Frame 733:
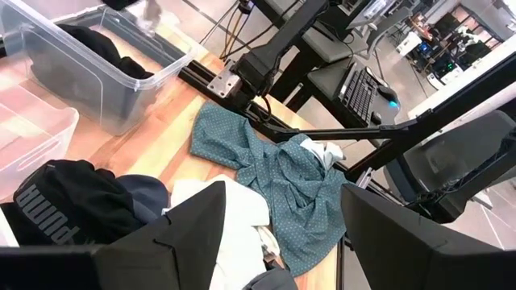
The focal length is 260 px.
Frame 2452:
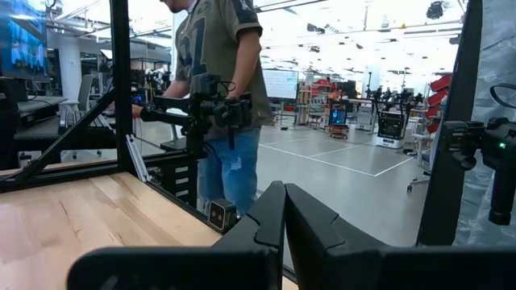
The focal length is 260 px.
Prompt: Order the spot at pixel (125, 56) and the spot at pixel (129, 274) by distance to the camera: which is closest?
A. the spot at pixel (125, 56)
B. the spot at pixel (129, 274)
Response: B. the spot at pixel (129, 274)

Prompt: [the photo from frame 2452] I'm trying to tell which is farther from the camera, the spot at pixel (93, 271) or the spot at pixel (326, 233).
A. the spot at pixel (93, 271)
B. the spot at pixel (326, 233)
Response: B. the spot at pixel (326, 233)

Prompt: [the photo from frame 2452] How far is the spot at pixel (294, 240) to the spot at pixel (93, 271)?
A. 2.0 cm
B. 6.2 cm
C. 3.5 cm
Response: B. 6.2 cm

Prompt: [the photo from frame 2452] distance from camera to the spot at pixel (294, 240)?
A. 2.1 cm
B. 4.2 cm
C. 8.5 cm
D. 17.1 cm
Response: C. 8.5 cm

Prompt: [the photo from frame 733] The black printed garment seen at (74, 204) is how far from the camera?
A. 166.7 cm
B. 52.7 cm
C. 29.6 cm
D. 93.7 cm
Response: C. 29.6 cm

